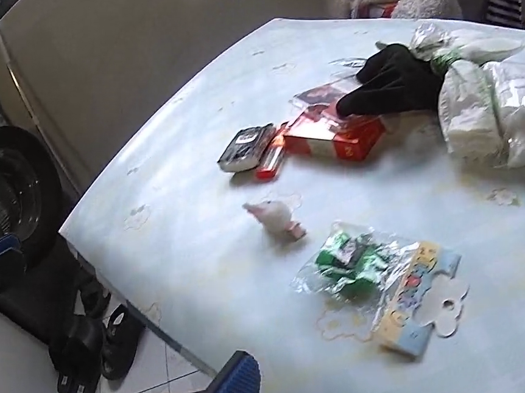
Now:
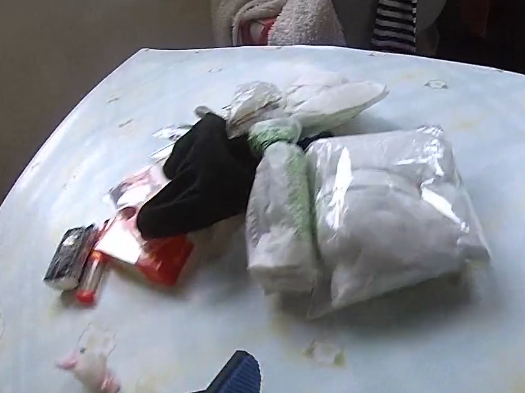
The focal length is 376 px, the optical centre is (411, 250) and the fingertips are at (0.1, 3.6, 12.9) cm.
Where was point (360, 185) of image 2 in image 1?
out of view
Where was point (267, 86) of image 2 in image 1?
[440, 28]
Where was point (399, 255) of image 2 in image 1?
out of view
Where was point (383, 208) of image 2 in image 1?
out of view
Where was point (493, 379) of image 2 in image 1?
out of view
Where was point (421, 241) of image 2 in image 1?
out of view
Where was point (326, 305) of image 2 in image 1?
[502, 166]
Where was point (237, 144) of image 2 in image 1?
[421, 63]
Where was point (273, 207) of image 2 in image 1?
[465, 96]
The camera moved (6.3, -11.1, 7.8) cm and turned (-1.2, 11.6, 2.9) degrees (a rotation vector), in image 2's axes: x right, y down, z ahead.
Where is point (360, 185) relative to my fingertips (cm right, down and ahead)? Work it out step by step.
In image 1: out of view, so can't triangulate
Depth ≈ 21.9 cm
Right of the camera = (x - centre x) · depth / focal length = (360 - 411) · 21.9 / 376 = -3.0 cm
Down from the camera = (y - centre y) · depth / focal length = (185 - 250) · 21.9 / 376 = -3.8 cm
From the fingertips = (right, down, depth) - fingertips = (-3.0, -3.8, 21.9) - (0.1, 3.6, 12.9) = (-3.1, -7.4, 9.0) cm
Would closing now pinch that exact spot? no
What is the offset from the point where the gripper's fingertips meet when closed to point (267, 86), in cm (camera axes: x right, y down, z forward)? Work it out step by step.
In image 1: (440, 28)
Lens distortion: too large to triangulate
Depth ≈ 26.3 cm
Right of the camera ≈ -11.5 cm
Down from the camera ≈ -13.1 cm
From the fingertips = (right, down, depth) - fingertips = (-11.5, -13.1, 26.3) - (0.1, 3.6, 12.9) = (-11.6, -16.7, 13.4) cm
Would closing now pinch that exact spot? no
